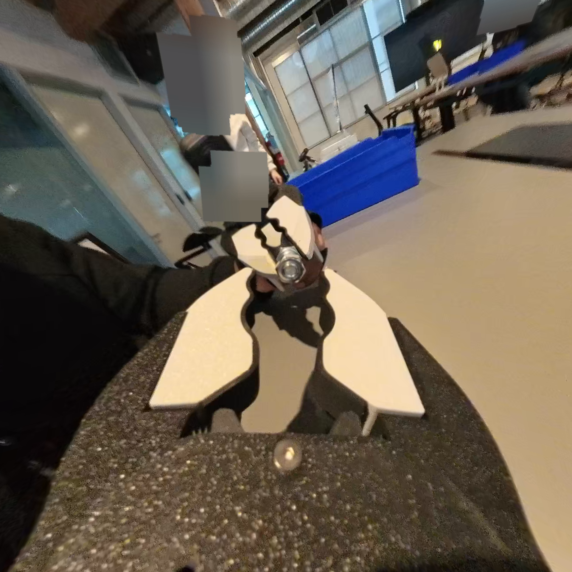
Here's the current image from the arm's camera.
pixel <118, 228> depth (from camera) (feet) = 8
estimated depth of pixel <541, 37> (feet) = 8
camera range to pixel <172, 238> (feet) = 9
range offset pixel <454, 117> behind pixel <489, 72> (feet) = 4
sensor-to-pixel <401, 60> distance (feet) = 14
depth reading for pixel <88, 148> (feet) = 7
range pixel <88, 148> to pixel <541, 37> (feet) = 15
